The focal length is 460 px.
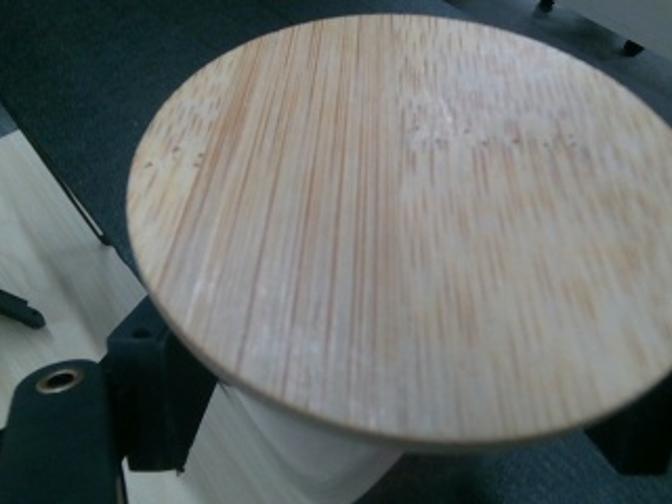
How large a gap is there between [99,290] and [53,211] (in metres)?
0.11

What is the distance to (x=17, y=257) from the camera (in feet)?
1.29

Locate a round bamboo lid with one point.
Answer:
(427,225)

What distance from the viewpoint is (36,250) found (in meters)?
0.40

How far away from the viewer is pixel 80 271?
1.275ft

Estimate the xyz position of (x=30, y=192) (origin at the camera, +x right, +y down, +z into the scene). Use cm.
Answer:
(-29.3, -5.7, 43.4)

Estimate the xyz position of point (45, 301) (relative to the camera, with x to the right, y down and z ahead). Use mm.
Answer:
(-239, 41, 372)

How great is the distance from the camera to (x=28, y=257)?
0.40 m

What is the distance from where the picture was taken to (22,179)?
0.44 meters

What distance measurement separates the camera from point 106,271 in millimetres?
390

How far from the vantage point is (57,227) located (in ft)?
1.35

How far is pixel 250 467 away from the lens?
0.31 metres
